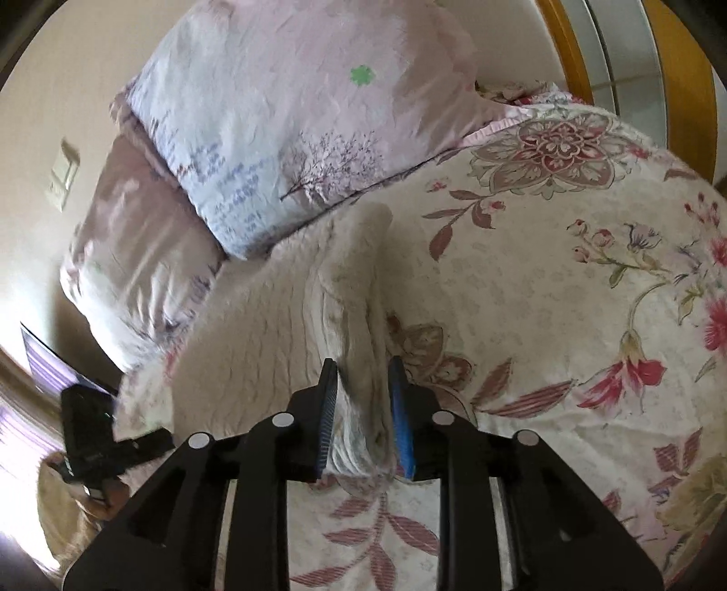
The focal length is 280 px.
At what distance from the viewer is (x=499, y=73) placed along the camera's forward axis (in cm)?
28.3

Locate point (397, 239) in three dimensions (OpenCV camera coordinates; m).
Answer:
(0.031, -0.050, 0.249)

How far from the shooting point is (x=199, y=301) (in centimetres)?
39.9

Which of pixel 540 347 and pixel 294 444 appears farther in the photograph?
pixel 540 347

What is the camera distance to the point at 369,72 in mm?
217

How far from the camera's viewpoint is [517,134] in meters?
0.245

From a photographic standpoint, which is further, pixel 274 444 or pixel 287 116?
pixel 287 116

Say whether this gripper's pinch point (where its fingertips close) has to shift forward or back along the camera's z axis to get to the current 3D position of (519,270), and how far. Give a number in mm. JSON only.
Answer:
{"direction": "forward", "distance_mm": 33}

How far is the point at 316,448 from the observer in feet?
0.233

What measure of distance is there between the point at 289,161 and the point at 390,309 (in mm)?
211

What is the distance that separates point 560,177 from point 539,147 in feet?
0.199

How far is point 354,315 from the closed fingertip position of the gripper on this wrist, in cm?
3.6

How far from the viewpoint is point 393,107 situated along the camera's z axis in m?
0.242

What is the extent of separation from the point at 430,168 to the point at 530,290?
0.201 metres

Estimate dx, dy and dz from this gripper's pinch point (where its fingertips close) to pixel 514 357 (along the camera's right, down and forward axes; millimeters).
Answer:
(81, -3, 5)

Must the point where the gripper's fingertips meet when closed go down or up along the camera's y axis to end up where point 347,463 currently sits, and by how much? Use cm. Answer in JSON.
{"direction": "down", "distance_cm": 4.8}

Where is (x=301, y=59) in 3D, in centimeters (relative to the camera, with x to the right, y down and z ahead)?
(-6.3, -24.1, 20.7)

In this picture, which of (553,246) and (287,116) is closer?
(553,246)

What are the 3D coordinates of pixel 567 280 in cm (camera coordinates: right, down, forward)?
(12.4, -0.9, 13.8)

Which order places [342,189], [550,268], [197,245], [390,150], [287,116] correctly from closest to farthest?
[550,268], [287,116], [390,150], [342,189], [197,245]

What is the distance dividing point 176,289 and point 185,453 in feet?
1.325

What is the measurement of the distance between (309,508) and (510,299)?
18.2 cm

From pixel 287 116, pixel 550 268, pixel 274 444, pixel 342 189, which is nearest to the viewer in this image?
pixel 274 444

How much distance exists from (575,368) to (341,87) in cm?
30.5

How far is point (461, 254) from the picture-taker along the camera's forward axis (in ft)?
0.646

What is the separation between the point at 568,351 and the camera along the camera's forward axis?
11.7cm

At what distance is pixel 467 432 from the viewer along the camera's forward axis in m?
0.070
